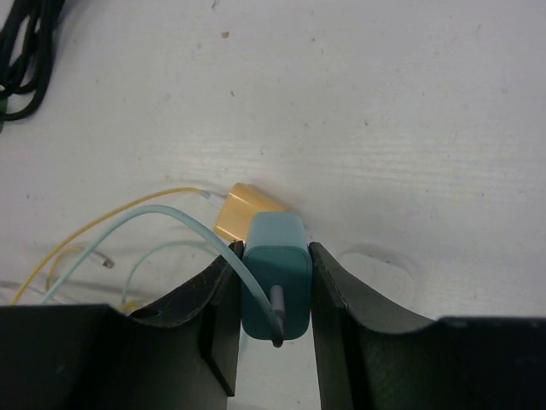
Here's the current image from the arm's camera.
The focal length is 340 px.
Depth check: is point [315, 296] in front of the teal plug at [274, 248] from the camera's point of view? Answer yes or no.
yes
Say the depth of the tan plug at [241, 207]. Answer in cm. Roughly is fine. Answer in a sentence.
Seen from the camera, the tan plug at [241, 207] lies at a depth of 24 centimeters.
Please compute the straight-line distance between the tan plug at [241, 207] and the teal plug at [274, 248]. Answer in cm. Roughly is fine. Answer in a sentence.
A string stretched from the tan plug at [241, 207] to the teal plug at [274, 248] would measure 13 centimeters.
